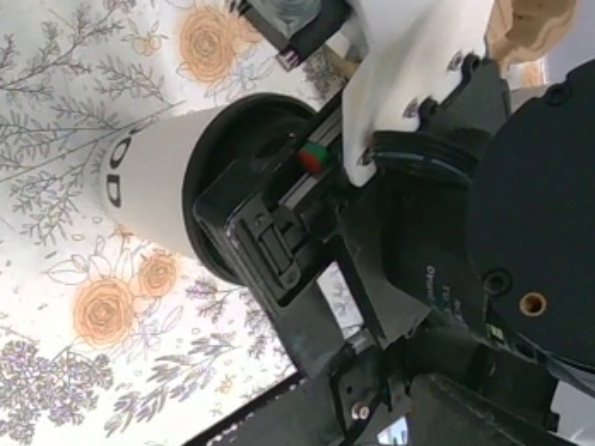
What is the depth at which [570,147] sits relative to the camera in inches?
5.17

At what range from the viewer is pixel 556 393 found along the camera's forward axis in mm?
507

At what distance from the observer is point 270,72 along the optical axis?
0.490 m

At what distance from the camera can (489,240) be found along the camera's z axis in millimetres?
133

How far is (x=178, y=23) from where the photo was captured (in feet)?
1.431

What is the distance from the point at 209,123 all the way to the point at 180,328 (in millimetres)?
178

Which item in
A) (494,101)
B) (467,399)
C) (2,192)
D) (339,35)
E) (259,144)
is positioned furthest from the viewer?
(2,192)

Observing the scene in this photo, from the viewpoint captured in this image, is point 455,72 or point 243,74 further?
point 243,74

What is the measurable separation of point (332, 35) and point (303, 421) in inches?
15.82

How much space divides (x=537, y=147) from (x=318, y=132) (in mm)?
100

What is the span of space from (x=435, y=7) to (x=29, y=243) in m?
0.267

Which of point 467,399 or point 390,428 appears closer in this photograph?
point 467,399

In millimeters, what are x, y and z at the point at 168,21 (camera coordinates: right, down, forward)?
(-76, -116, 431)

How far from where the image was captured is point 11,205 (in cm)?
37.2

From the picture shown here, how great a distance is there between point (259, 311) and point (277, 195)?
0.289 metres

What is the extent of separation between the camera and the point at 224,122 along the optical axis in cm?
31.8

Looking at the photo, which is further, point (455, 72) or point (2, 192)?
point (2, 192)

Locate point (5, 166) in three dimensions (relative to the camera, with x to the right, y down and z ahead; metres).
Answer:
(-0.151, -0.030, 0.369)

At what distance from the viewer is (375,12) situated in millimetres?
181

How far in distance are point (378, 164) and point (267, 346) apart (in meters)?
0.311

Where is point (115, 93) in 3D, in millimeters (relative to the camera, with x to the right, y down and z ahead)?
(-103, -73, 410)

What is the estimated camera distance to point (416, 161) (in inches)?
8.37

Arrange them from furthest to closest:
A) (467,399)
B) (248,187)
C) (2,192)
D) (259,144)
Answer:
(2,192), (259,144), (248,187), (467,399)
